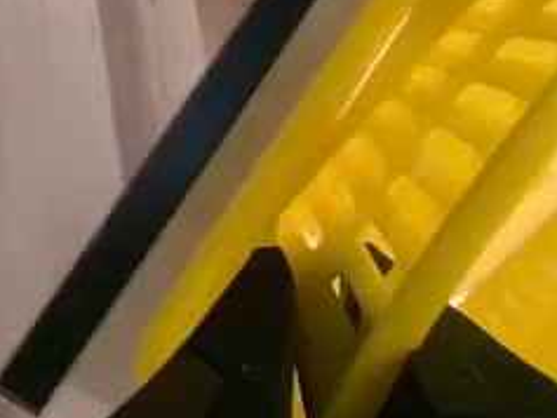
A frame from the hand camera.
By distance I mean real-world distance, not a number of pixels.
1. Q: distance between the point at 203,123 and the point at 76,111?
Just about 2.2 inches.
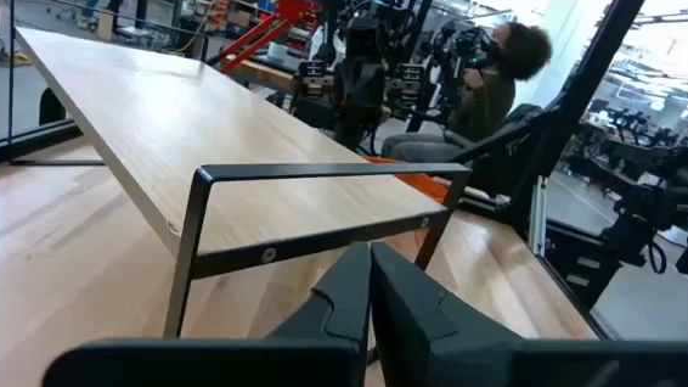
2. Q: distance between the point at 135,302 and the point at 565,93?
Just about 28.6 inches.
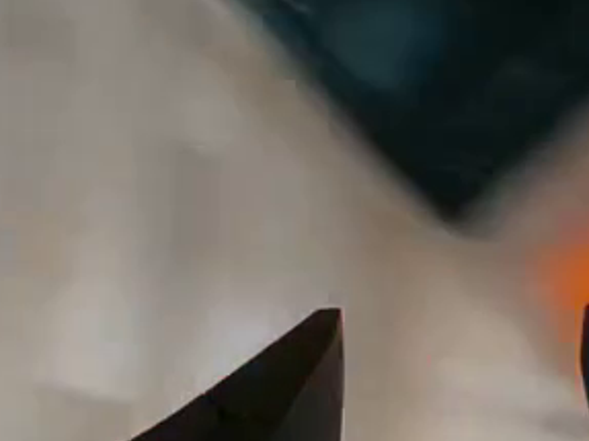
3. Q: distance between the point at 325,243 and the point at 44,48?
Just about 7.5 inches.
